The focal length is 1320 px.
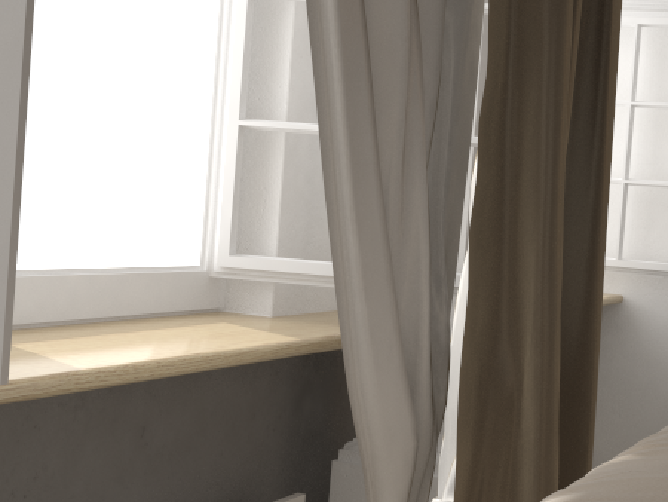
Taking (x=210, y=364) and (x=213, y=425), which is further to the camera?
(x=213, y=425)

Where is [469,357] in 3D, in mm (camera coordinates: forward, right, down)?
(1643, 170, 133)

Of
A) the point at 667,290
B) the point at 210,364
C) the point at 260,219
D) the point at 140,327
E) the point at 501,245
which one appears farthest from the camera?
the point at 667,290

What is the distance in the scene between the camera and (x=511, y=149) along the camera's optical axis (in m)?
1.66

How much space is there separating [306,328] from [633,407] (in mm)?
2285

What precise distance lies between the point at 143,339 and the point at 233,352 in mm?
163

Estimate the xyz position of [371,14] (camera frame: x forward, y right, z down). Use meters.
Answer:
(1.48, 0.04, -0.26)

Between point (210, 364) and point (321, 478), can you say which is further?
point (321, 478)

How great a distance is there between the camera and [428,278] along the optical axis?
1.60 metres

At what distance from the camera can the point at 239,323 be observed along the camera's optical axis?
264 cm

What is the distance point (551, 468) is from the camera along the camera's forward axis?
1.64 metres

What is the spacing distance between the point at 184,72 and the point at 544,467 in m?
1.43

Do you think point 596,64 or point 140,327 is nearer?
point 596,64

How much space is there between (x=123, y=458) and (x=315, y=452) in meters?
0.75

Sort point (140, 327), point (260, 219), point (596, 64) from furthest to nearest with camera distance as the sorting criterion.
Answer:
point (260, 219) → point (140, 327) → point (596, 64)

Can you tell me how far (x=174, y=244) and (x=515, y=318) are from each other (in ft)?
4.13

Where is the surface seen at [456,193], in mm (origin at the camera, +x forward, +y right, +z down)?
(1789, 167, -78)

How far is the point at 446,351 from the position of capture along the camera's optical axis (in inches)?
69.7

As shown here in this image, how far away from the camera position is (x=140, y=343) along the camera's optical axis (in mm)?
2192

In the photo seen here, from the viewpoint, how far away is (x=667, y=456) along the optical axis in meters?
0.99

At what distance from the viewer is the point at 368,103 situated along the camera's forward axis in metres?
1.45

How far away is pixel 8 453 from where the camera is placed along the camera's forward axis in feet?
6.91

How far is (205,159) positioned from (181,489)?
68 centimetres
